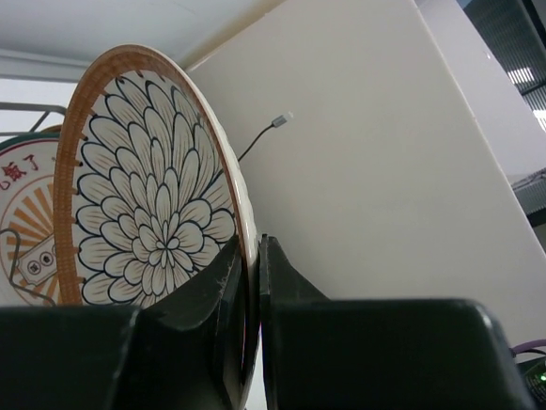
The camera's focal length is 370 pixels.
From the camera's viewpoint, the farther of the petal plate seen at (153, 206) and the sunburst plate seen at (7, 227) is the sunburst plate.
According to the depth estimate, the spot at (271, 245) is 5 in from the camera.
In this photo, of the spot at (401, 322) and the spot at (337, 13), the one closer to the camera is the spot at (401, 322).
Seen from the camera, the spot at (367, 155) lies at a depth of 35 in.
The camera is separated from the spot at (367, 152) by 35 in.
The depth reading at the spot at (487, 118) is 70 in.
